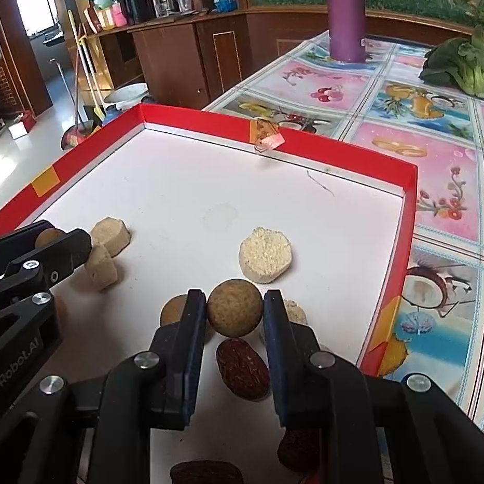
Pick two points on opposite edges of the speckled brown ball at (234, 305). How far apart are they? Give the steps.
Actual size ~ 2.2 cm
Endpoints: (234, 279), (234, 337)
Size in the image = 337 - 279 = 58 px
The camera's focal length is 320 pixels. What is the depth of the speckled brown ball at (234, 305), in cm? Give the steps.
Depth = focal length * actual size / size in the image = 320 * 2.2 / 58 = 12.1 cm
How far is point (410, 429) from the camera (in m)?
0.050
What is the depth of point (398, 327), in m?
0.144
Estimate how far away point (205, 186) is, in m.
0.236
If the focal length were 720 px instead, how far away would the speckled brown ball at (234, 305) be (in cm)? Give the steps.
Depth = focal length * actual size / size in the image = 720 * 2.2 / 58 = 27.3 cm
